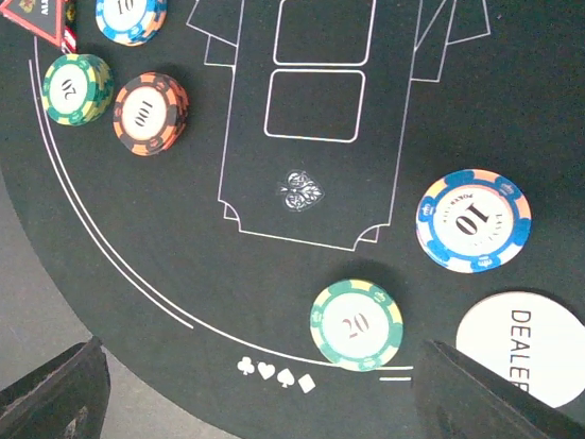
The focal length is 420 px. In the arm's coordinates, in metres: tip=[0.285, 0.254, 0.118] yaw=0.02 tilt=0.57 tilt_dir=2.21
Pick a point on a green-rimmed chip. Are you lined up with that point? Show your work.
Green-rimmed chip: pixel (355, 318)
Going straight down, the gripper lands at: (334, 293)
Gap right in the picture ≈ 0.009 m
Gap up in the picture ≈ -0.010 m
Picture right, in the arm's axes = (cos(yaw), sin(yaw)) = (cos(0.02), sin(0.02)) = (1.000, 0.020)
Picture up, in the arm's axes = (-sin(yaw), cos(yaw)) = (-0.020, 1.000)
Move = gap right × picture right + gap up × picture up = 0.009 × (1.000, 0.020) + (-0.010) × (-0.020, 1.000) = (0.009, -0.010) m
Target = tip + move = (0.285, 0.254) + (0.009, -0.010) = (0.294, 0.244) m
Length of the move = √(0.009² + (-0.010)²) = 0.013 m
Lined up (within 0.02 m)? 0.013 < 0.02, so yes
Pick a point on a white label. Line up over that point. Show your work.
White label: pixel (144, 110)
Going straight down, the gripper lands at: (334, 293)
Gap right in the picture ≈ -0.095 m
Gap up in the picture ≈ 0.090 m
Picture right, in the arm's axes = (cos(yaw), sin(yaw)) = (cos(0.02), sin(0.02)) = (1.000, 0.020)
Picture up, in the arm's axes = (-sin(yaw), cos(yaw)) = (-0.020, 1.000)
Move = gap right × picture right + gap up × picture up = -0.095 × (1.000, 0.020) + 0.090 × (-0.020, 1.000) = (-0.097, 0.088) m
Target = tip + move = (0.285, 0.254) + (-0.097, 0.088) = (0.188, 0.342) m
Length of the move = √((-0.097)² + 0.088²) = 0.131 m
Lined up to begin with (within 0.02 m)? 0.131 ≥ 0.02, so no
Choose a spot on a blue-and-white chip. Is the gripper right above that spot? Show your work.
Blue-and-white chip: pixel (472, 219)
Going straight down, the gripper lands at: (334, 293)
Gap right in the picture ≈ 0.056 m
Gap up in the picture ≈ 0.032 m
Picture right, in the arm's axes = (cos(yaw), sin(yaw)) = (cos(0.02), sin(0.02)) = (1.000, 0.020)
Picture up, in the arm's axes = (-sin(yaw), cos(yaw)) = (-0.020, 1.000)
Move = gap right × picture right + gap up × picture up = 0.056 × (1.000, 0.020) + 0.032 × (-0.020, 1.000) = (0.055, 0.033) m
Target = tip + move = (0.285, 0.254) + (0.055, 0.033) = (0.340, 0.287) m
Length of the move = √(0.055² + 0.033²) = 0.064 m
Lined up (within 0.02 m)? 0.064 ≥ 0.02, so no
